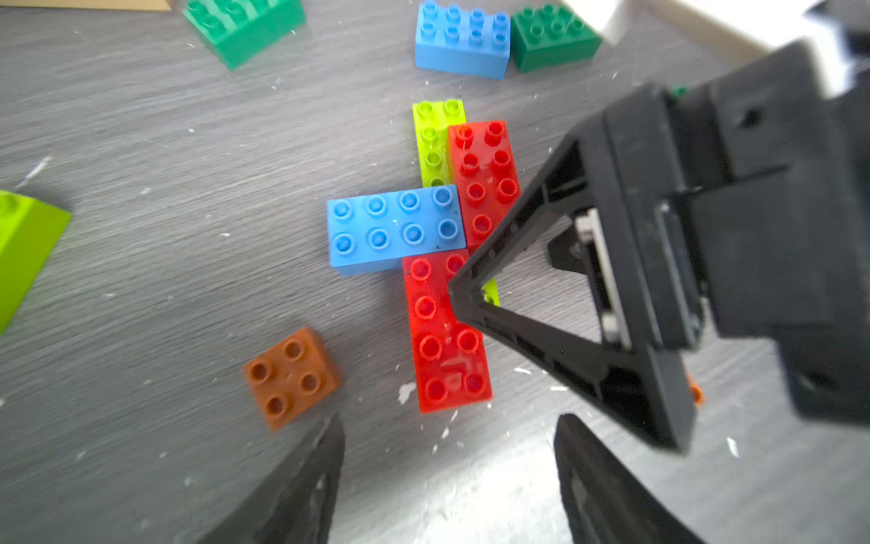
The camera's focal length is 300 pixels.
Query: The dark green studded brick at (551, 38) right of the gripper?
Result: Yes
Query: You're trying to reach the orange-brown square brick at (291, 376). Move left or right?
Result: Left
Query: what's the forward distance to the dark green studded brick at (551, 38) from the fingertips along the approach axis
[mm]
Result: Approx. 196 mm
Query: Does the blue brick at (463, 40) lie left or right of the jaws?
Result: Right
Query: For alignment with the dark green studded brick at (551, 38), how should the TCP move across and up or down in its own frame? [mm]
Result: 77 mm right and 122 mm up
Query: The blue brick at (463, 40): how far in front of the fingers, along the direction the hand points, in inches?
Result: Approx. 7.2 in
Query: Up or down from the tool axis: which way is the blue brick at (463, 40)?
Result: Up
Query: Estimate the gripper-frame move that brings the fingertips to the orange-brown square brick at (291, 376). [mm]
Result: 70 mm left, 20 mm down and 41 mm forward
